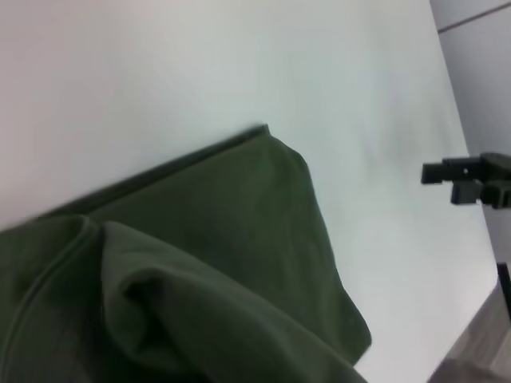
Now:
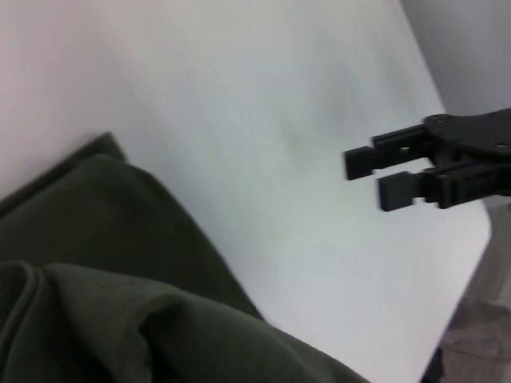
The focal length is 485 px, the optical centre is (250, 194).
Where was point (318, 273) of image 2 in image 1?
[372, 264]
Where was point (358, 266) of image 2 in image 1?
[399, 270]
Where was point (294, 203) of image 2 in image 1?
[362, 207]
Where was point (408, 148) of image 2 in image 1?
[467, 171]
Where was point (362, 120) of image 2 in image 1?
[414, 162]
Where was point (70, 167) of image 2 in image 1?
[241, 137]
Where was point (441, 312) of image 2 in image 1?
[452, 329]
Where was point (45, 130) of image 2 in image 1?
[232, 109]
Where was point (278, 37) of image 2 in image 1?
[367, 86]
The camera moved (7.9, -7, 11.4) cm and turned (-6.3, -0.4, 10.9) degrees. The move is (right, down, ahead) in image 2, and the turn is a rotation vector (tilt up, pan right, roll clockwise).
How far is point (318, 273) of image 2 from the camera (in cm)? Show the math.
Same point in image 1: (372, 264)
Lens distortion: small
Corrected for the turn = (372, 264) rotated by (6.3, 0.4, -10.9) degrees = (381, 186)
Shift in y = 186 - 273 = -87 px
Pixels from centre = 186 - 194 = -8 px
Depth = (focal length * move down - pixels from centre * move ahead) / shift = (485 * (-7) - (-8) * 11.4) / (-87) = (-3395 - (-91.2)) / (-87) = -3303.8 / (-87) = 38.0 cm
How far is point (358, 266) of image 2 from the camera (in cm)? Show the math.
Same point in image 1: (399, 270)
Lens distortion: small
Corrected for the turn = (399, 270) rotated by (6.3, 0.4, -10.9) degrees = (408, 187)
Shift in y = 187 - 266 = -79 px
Pixels from centre = 187 - 194 = -7 px
Depth = (focal length * move down - pixels from centre * move ahead) / shift = (485 * (-7) - (-7) * 11.4) / (-79) = (-3395 - (-79.8)) / (-79) = -3315.2 / (-79) = 42.0 cm
